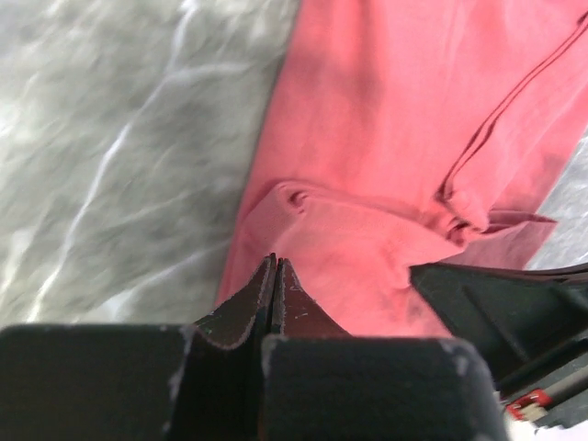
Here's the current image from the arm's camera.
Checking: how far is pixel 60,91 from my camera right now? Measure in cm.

11.0 cm.

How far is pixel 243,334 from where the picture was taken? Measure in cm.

7.2 cm.

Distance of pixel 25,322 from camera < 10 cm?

No.

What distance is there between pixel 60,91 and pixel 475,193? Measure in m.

0.214 m.

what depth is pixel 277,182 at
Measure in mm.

156 mm.

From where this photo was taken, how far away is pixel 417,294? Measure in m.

0.232 m.

